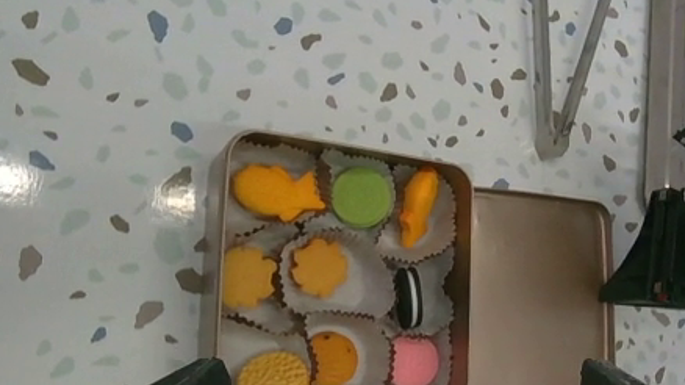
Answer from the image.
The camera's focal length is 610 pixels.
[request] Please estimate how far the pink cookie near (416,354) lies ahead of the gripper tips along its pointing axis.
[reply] The gripper's remaining advance to be level with the pink cookie near (416,354) is 0.180 meters.
